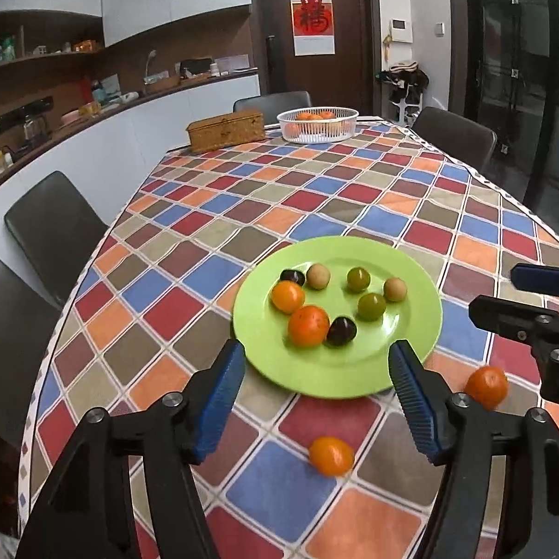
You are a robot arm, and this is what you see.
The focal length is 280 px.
Operator: the tomato at pixel 308,328 how wide
Robot: 1.5 inches
Operator: which is deeper the wicker box or the tomato at pixel 308,328
Robot: the wicker box
Operator: Of the two, the orange at pixel 331,455 and the white basket, which one is farther back?
Robot: the white basket
